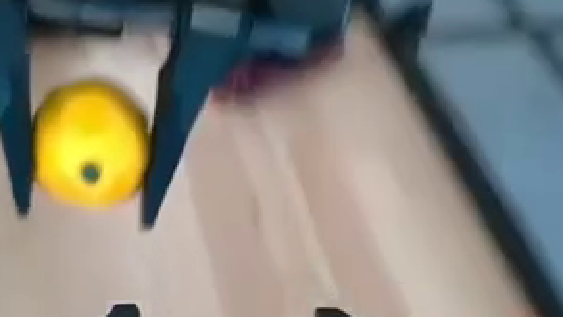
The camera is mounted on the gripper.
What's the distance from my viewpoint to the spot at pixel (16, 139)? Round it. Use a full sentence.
Seen from the camera, the spot at pixel (16, 139) lies at a depth of 22 cm.
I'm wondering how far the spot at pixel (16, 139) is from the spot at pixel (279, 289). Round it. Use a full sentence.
The spot at pixel (279, 289) and the spot at pixel (16, 139) sit about 31 cm from each other.
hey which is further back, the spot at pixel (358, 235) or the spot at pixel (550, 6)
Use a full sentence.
Between the spot at pixel (550, 6) and the spot at pixel (358, 235), the one that lies farther from the camera is the spot at pixel (550, 6).
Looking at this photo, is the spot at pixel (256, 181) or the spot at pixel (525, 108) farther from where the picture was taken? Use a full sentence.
Of the pair the spot at pixel (256, 181) and the spot at pixel (525, 108), the one farther out is the spot at pixel (525, 108).
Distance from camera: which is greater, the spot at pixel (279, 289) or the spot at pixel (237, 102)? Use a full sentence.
Between the spot at pixel (279, 289) and the spot at pixel (237, 102), the greater distance from the camera belongs to the spot at pixel (237, 102).
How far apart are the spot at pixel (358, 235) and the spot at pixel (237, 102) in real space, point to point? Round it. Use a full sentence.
The spot at pixel (237, 102) lies at a distance from the spot at pixel (358, 235) of about 18 cm.
